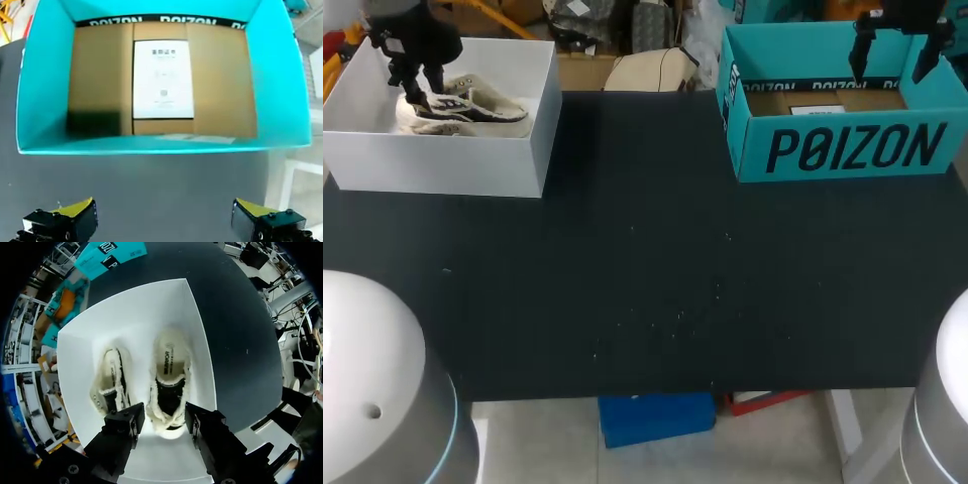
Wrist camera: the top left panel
Give me the depth of the white label located at 163,80. Roughly is fine.
Answer:
35 cm
The teal box located at 43,63 — depth? Roughly is fine.
Answer:
25 cm
How much distance separates the camera from the spot at pixel 160,201? Roughly is fine.
Answer:
34 cm
Compute the norm of the vector from the white label located at 163,80 to the teal box located at 43,63. Roughly is fine.
Answer:
22 cm
Report the depth value at the spot at pixel 200,122. Roughly is fine.
Answer:
35 cm
At what distance from the camera does the spot at pixel 291,204 appear? Roughly is fine.
Answer:
99 cm
How far off is the spot at pixel 214,101 from the spot at pixel 200,122? Roughly is fine.
Answer:
5 cm
Along the viewing direction, how far away is the spot at pixel 300,202? Roughly is fine.
Answer:
98 cm
